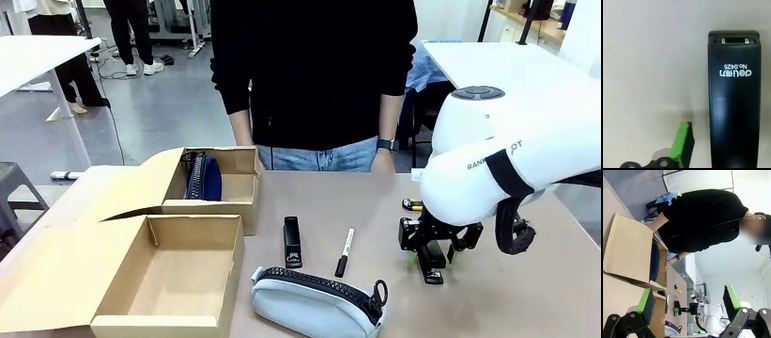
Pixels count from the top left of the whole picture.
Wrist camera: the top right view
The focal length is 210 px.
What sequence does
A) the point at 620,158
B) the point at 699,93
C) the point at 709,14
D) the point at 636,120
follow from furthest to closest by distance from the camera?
the point at 620,158 → the point at 636,120 → the point at 699,93 → the point at 709,14

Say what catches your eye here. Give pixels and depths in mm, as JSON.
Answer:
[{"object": "stapler", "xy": [735, 106], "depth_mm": 112}]

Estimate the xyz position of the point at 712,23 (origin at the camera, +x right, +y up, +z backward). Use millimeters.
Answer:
(16, 40, -134)

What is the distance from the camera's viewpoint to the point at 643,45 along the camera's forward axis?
0.15 meters

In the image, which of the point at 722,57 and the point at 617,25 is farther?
the point at 617,25

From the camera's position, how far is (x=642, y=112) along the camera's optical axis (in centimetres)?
17.2

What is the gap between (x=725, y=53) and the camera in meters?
0.10

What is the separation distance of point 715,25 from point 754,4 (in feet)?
0.10

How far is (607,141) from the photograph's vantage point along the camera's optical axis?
0.636 feet

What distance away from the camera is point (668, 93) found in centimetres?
16.0

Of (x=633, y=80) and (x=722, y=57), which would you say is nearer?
(x=722, y=57)

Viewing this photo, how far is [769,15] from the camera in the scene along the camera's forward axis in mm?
124

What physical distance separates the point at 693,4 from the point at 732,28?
0.098 feet

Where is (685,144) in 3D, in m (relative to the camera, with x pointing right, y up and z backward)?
(-0.002, -0.037, -0.127)

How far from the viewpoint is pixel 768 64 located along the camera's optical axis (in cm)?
13.8

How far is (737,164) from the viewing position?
123mm

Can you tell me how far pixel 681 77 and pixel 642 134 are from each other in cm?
6.7
